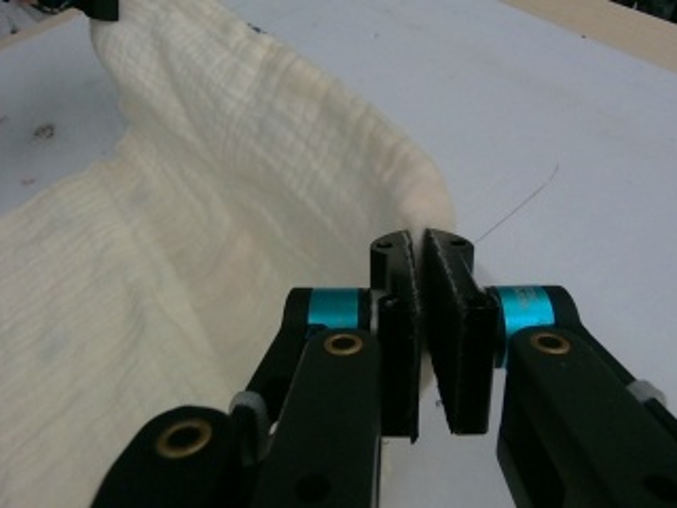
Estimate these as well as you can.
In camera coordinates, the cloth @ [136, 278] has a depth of 10.1 in.
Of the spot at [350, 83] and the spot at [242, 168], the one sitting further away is the spot at [350, 83].
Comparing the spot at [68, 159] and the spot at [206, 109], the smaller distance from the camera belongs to the spot at [206, 109].
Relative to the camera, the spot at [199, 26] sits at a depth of 9.5 in.
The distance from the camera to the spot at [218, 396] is 8.1 in.
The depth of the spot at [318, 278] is 8.3 in.
